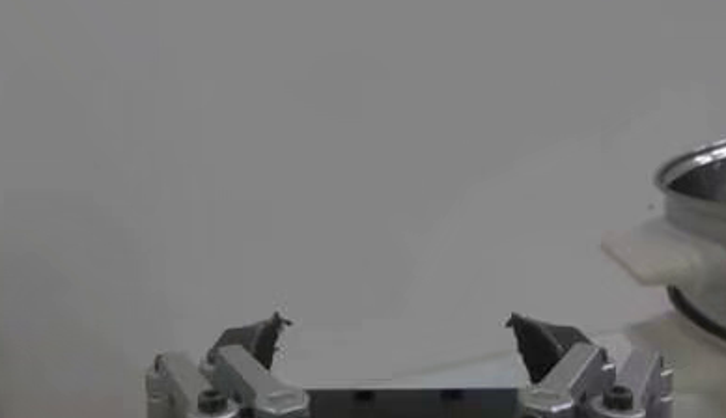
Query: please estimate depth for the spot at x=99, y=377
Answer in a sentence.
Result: The depth is 69.0cm.
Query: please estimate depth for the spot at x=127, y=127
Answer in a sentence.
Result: The depth is 62.1cm.
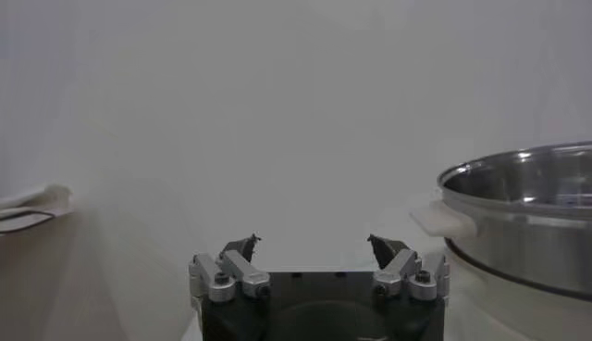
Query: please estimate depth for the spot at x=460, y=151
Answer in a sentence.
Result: The depth is 64.1cm.
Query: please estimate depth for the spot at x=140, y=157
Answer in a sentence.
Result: The depth is 61.5cm.
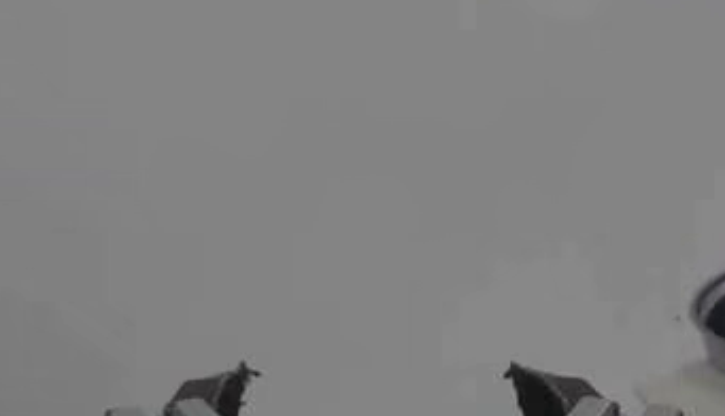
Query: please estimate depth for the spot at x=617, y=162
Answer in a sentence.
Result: The depth is 64.5cm.
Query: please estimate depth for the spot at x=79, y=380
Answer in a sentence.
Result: The depth is 62.4cm.
